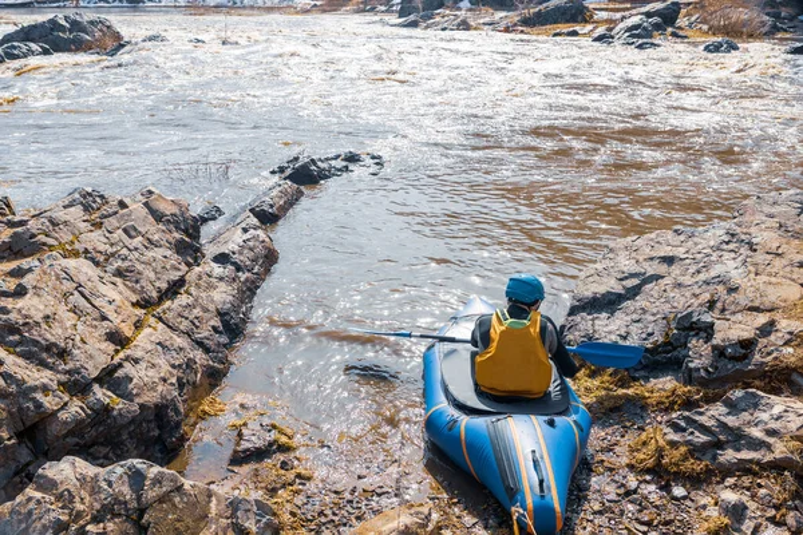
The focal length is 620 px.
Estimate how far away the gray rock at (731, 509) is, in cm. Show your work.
Endpoints: (732, 491), (732, 528)
True size ≈ 24.9 cm
Size in the image = 528 - 491 = 37 px
Distance from the camera = focal length × true size / size in the image = 620 × 24.9 / 37 = 417.2 cm
